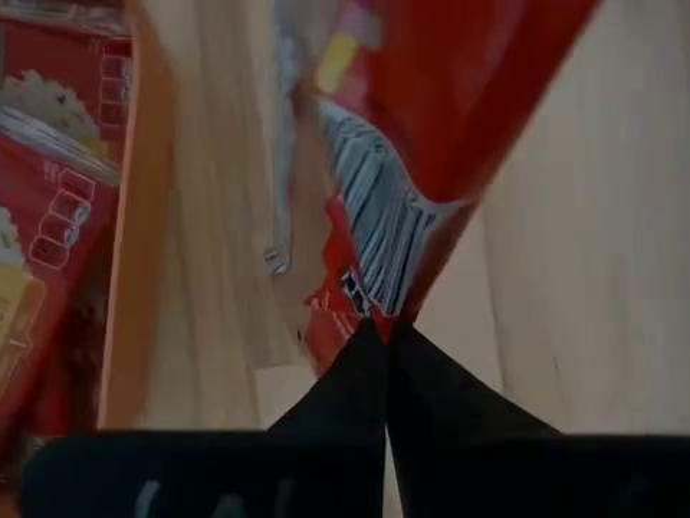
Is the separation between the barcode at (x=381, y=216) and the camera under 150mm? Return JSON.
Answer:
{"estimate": true}
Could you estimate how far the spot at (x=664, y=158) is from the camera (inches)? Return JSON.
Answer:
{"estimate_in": 9.9}
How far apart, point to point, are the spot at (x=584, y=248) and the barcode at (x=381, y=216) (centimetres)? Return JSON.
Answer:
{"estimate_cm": 19.4}
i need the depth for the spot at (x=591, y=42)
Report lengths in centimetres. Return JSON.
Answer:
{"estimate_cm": 25.0}
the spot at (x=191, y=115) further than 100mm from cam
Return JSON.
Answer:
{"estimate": true}
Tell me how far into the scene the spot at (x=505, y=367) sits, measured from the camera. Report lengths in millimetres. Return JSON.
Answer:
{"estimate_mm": 251}
